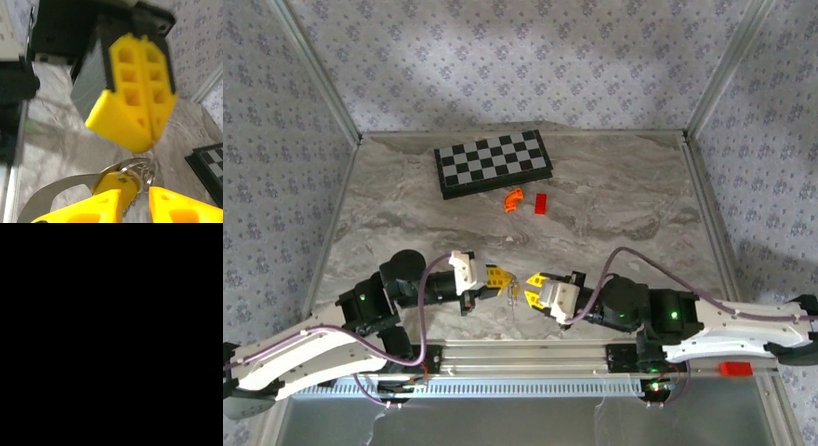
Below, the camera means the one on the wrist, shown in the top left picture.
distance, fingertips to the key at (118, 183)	3.1 centimeters
